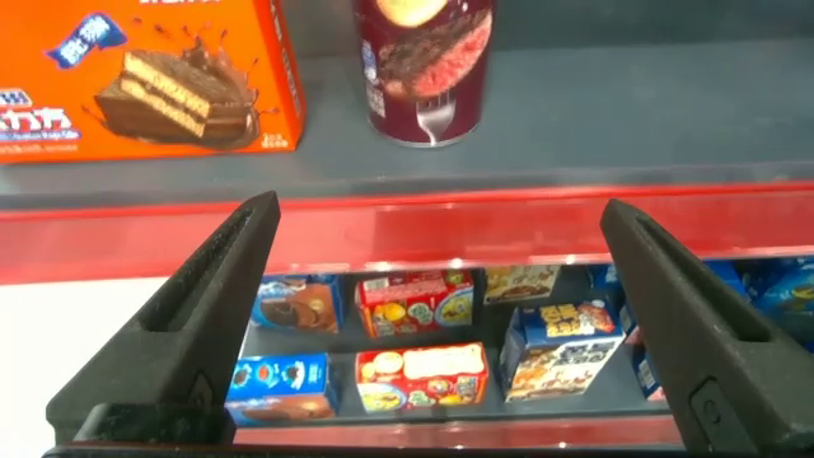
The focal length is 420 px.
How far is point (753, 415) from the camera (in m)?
0.070
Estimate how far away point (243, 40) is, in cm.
18.5
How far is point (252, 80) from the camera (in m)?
0.199
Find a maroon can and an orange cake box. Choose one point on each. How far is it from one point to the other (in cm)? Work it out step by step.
Maroon can: at (424, 64), depth ≈ 19.3 cm
Orange cake box: at (140, 76), depth ≈ 19.6 cm
Gap across the image ≈ 13.5 cm
Depth gap = 19.6 − 19.3 = 0.3 cm
Distance = √(gap across the image² + depth gap²) = √(13.5² + 0.3²) = 13.5 cm
